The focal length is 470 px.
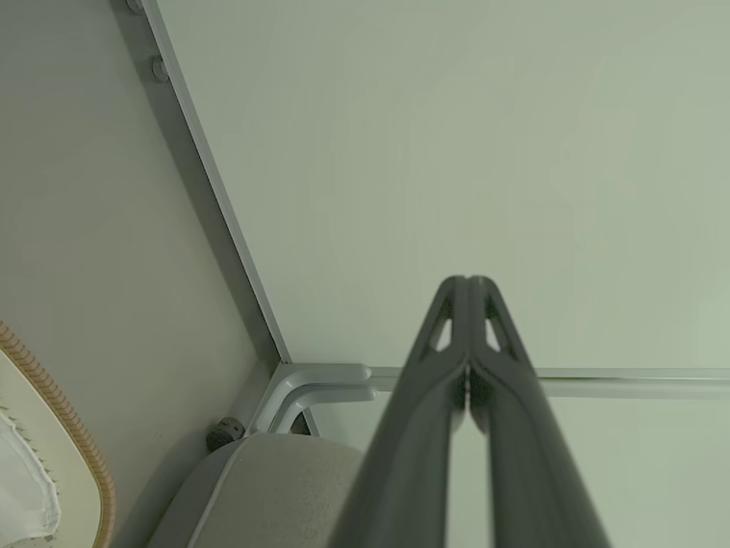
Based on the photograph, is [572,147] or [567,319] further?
[567,319]

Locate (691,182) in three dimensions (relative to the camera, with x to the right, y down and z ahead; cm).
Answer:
(44.5, -12.6, 57.0)

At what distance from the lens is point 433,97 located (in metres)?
0.603

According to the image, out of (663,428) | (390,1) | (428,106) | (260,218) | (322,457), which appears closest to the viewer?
(390,1)

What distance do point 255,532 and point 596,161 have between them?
0.660 m

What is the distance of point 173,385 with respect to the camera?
78.9cm

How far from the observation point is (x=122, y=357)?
69.4cm

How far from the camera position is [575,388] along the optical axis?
0.859m

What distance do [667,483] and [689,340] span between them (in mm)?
461

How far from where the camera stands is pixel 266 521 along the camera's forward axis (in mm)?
636

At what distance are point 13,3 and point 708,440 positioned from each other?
1.291m

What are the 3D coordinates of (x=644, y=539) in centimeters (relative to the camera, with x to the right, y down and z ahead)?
(73.8, 71.3, 113.3)

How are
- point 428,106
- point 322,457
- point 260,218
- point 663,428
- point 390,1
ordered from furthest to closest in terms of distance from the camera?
1. point 663,428
2. point 260,218
3. point 322,457
4. point 428,106
5. point 390,1

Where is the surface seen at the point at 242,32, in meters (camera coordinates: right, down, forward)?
(-0.151, -0.305, 0.617)

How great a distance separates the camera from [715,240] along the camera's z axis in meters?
0.609

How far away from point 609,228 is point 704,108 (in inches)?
8.00

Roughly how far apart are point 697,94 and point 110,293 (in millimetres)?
791

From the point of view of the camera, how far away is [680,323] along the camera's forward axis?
2.342ft

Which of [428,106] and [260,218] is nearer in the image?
[428,106]

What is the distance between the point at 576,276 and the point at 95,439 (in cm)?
70.5

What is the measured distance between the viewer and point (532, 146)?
606 mm

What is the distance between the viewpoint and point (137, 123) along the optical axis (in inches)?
28.00
